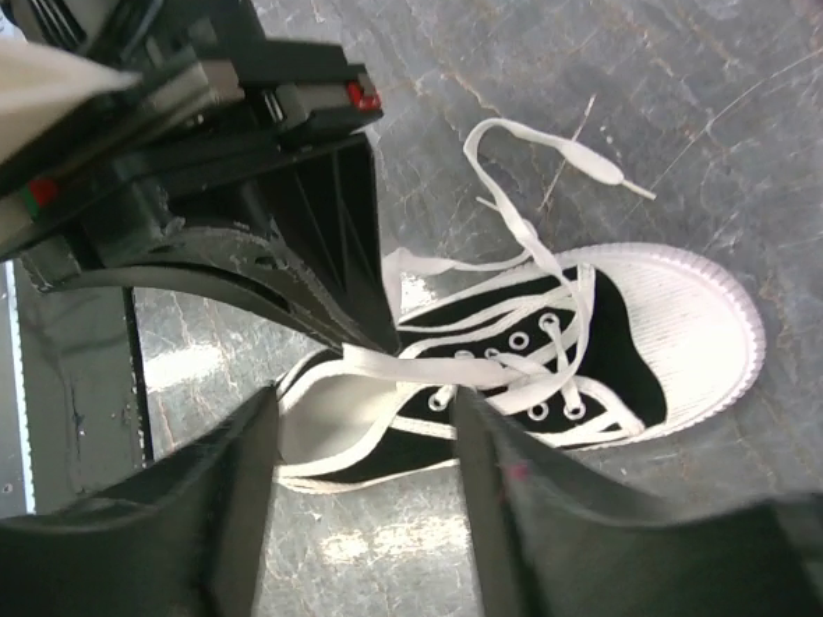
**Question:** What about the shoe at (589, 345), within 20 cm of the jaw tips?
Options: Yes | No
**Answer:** Yes

